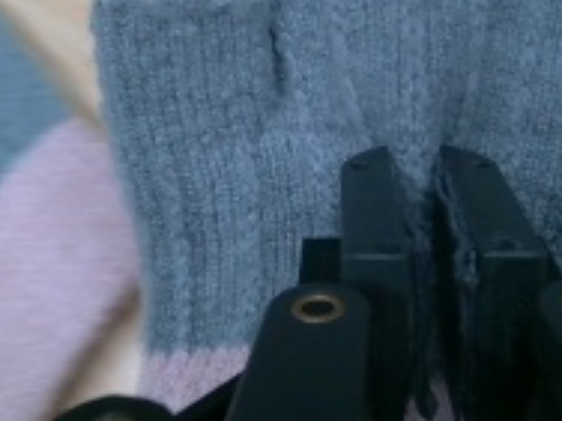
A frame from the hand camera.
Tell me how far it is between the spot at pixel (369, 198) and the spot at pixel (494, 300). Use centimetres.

2.2

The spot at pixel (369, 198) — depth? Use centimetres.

8.7

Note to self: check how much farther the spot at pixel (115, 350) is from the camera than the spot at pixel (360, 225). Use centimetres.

11.7

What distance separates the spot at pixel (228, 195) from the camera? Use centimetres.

14.8

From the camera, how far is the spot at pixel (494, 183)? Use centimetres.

8.8

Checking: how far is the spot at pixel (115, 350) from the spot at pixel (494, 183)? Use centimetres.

14.0

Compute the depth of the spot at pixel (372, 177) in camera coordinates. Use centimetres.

9.3

